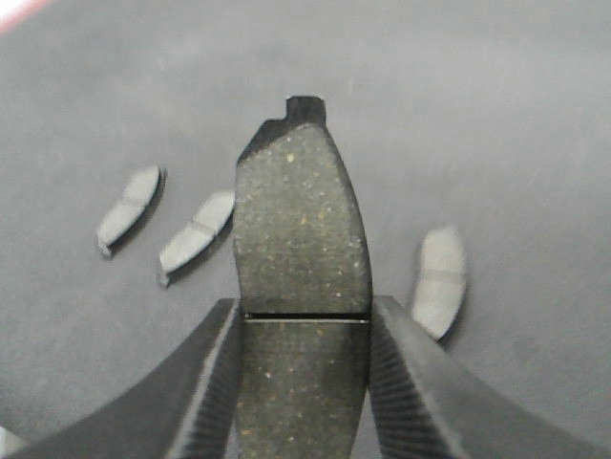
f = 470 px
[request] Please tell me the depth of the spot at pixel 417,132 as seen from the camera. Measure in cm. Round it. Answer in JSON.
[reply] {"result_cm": 49}
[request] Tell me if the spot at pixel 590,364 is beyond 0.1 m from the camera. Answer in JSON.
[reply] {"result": true}
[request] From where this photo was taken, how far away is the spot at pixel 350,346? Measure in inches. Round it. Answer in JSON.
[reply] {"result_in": 5}
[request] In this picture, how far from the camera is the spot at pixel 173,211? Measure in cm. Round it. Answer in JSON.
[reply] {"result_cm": 47}
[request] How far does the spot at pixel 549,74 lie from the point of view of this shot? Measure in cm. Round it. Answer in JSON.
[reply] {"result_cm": 52}
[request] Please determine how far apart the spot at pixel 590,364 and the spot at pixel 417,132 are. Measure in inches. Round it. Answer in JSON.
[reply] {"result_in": 10}
